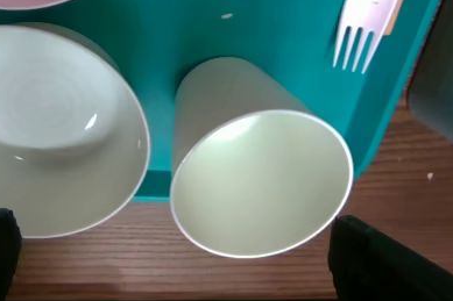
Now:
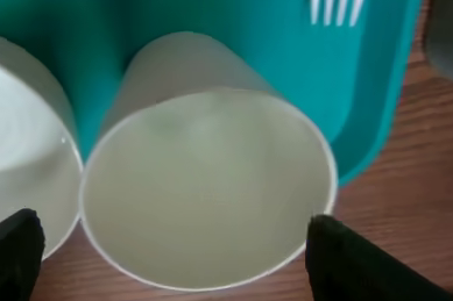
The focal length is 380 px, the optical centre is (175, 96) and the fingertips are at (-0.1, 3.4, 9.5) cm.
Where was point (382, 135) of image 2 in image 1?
[368, 158]
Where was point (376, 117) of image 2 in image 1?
[366, 143]
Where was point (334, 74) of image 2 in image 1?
[339, 106]
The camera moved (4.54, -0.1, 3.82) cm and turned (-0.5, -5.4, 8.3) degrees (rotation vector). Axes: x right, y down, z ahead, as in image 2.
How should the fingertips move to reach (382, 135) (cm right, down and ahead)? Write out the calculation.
Match in image 1: (368, 158)
Lens distortion: small
Corrected for the turn = (368, 158) rotated by (0.5, 5.4, -8.3) degrees = (422, 125)
Disparity in x = 422 - 382 = 40 px
Pixels from centre = 422 - 175 = 247 px
Depth = (focal length × move right - pixels from centre × move ahead) / disparity = (380 × 4.54 - 247 × 3.82) / 40 = (1725.2 - 943.54) / 40 = 781.66 / 40 = 19.5 cm
Right of the camera = (x - centre x) × depth / focal length = (382 - 175) × 19.5 / 380 = 10.6 cm
Down from the camera = (y - centre y) × depth / focal length = (135 - 96) × 19.5 / 380 = 2.0 cm
Offset = (right, down, depth) - fingertips = (10.6, 2.0, 19.5) - (-0.1, 3.4, 9.5) = (10.7, -1.4, 10.0) cm
Between the fingers? no
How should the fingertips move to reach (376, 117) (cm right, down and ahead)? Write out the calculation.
Match in image 1: (366, 143)
Lens distortion: small
Corrected for the turn = (366, 143) rotated by (0.5, 5.4, -8.3) degrees = (418, 110)
Disparity in x = 418 - 376 = 42 px
Pixels from centre = 418 - 175 = 243 px
Depth = (focal length × move right - pixels from centre × move ahead) / disparity = (380 × 4.54 - 243 × 3.82) / 42 = (1725.2 - 928.26) / 42 = 796.94 / 42 = 19.0 cm
Right of the camera = (x - centre x) × depth / focal length = (376 - 175) × 19.0 / 380 = 10.1 cm
Down from the camera = (y - centre y) × depth / focal length = (117 - 96) × 19.0 / 380 = 1.1 cm
Offset = (right, down, depth) - fingertips = (10.1, 1.1, 19.0) - (-0.1, 3.4, 9.5) = (10.2, -2.3, 9.5) cm
Between the fingers? no
